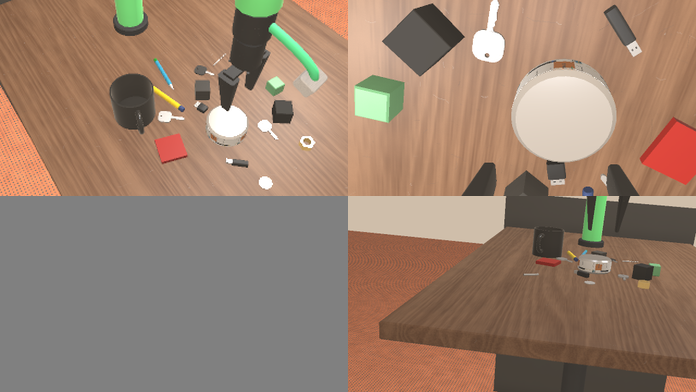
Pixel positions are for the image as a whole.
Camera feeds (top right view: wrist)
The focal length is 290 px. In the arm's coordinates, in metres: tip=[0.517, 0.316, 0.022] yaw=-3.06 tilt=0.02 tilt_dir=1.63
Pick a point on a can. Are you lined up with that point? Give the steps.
Can: at (563, 111)
Where the gripper would land: (552, 115)
Offset right in the image ≈ 0.009 m
Offset up in the image ≈ 0.003 m
Image right, in the arm's axes = (cos(yaw), sin(yaw)) = (cos(-3.06), sin(-3.06)) = (-0.997, -0.082)
Image up, in the arm's axes = (-sin(yaw), cos(yaw)) = (0.082, -0.997)
Move = offset right × image right + offset up × image up = 0.009 × (-0.997, -0.082) + 0.003 × (0.082, -0.997) = (-0.009, -0.004) m
Target = tip + move = (0.517, 0.316) + (-0.009, -0.004) = (0.508, 0.312) m
Distance to move = √((-0.009)² + (-0.004)²) = 0.010 m
Lined up (within 0.02 m)? 0.010 < 0.02, so yes
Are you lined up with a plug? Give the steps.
Plug: at (556, 172)
Where the gripper would land: (552, 115)
Offset right in the image ≈ 0.005 m
Offset up in the image ≈ -0.077 m
Image right, in the arm's axes = (cos(yaw), sin(yaw)) = (cos(-3.06), sin(-3.06)) = (-0.997, -0.082)
Image up, in the arm's axes = (-sin(yaw), cos(yaw)) = (0.082, -0.997)
Move = offset right × image right + offset up × image up = 0.005 × (-0.997, -0.082) + (-0.077) × (0.082, -0.997) = (-0.011, 0.076) m
Target = tip + move = (0.517, 0.316) + (-0.011, 0.076) = (0.506, 0.392) m
Distance to move = √((-0.011)² + 0.076²) = 0.077 m
Lined up (within 0.02 m)? 0.077 ≥ 0.02, so no
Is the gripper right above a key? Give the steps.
Key: at (489, 38)
Where the gripper would land: (552, 115)
Offset right in the image ≈ -0.052 m
Offset up in the image ≈ 0.052 m
Image right, in the arm's axes = (cos(yaw), sin(yaw)) = (cos(-3.06), sin(-3.06)) = (-0.997, -0.082)
Image up, in the arm's axes = (-sin(yaw), cos(yaw)) = (0.082, -0.997)
Move = offset right × image right + offset up × image up = -0.052 × (-0.997, -0.082) + 0.052 × (0.082, -0.997) = (0.056, -0.048) m
Target = tip + move = (0.517, 0.316) + (0.056, -0.048) = (0.573, 0.268) m
Distance to move = √(0.056² + (-0.048)²) = 0.074 m
Lined up (within 0.02 m)? 0.074 ≥ 0.02, so no
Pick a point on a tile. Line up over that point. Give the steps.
Tile: at (679, 150)
Where the gripper would land: (552, 115)
Offset right in the image ≈ 0.120 m
Offset up in the image ≈ -0.051 m
Image right, in the arm's axes = (cos(yaw), sin(yaw)) = (cos(-3.06), sin(-3.06)) = (-0.997, -0.082)
Image up, in the arm's axes = (-sin(yaw), cos(yaw)) = (0.082, -0.997)
Move = offset right × image right + offset up × image up = 0.120 × (-0.997, -0.082) + (-0.051) × (0.082, -0.997) = (-0.124, 0.041) m
Target = tip + move = (0.517, 0.316) + (-0.124, 0.041) = (0.393, 0.357) m
Distance to move = √((-0.124)² + 0.041²) = 0.131 m
Lined up already (within 0.02 m)? 0.131 ≥ 0.02, so no
